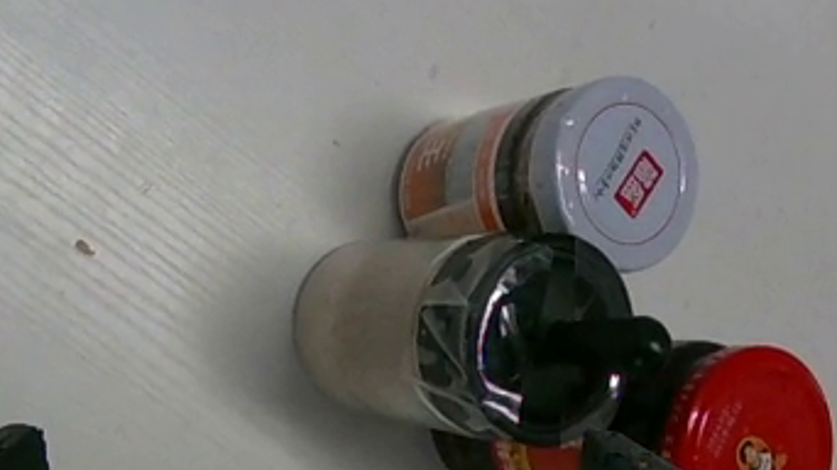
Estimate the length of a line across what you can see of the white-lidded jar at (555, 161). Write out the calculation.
Real span ≈ 10.0 cm
Edges: (418, 139), (695, 185)
Span in pixels = √((695 − 418)² + (185 − 139)²) = 281 px
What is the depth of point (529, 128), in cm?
29.6
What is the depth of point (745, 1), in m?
0.451
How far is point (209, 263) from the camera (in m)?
0.334
